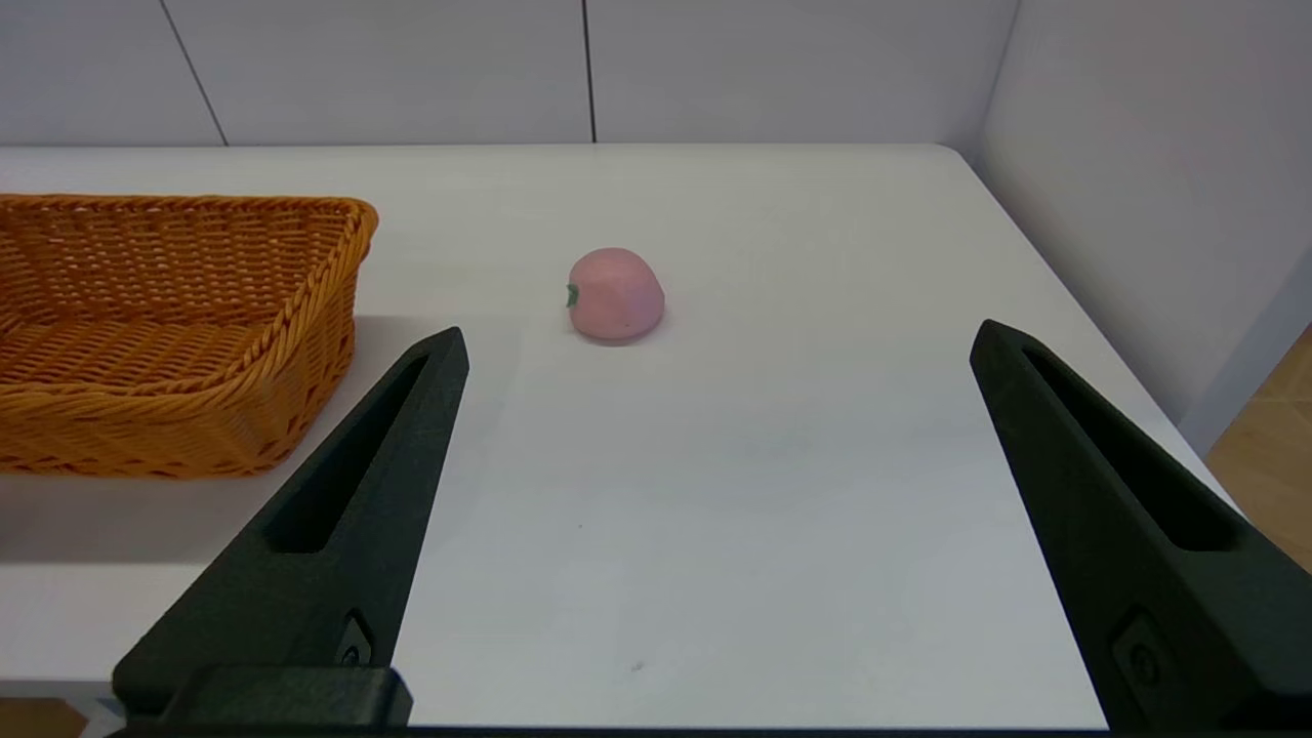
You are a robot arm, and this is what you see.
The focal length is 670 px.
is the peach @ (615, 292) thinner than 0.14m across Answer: Yep.
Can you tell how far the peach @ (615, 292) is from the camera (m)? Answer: 0.427
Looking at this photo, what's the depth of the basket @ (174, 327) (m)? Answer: 0.450
